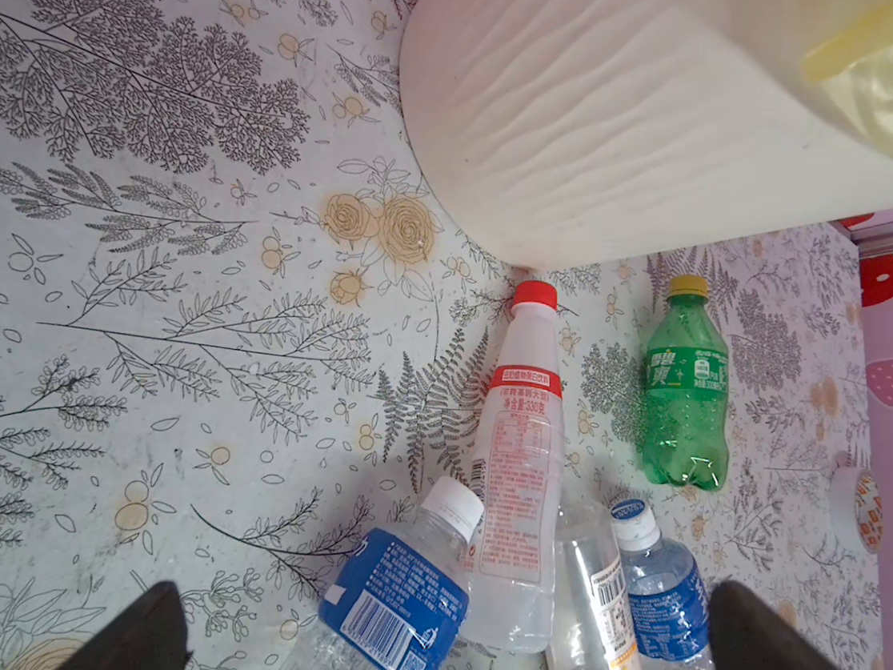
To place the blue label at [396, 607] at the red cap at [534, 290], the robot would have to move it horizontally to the right in the image.
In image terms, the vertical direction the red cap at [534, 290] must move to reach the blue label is down.
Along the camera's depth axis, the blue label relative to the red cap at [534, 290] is closer.
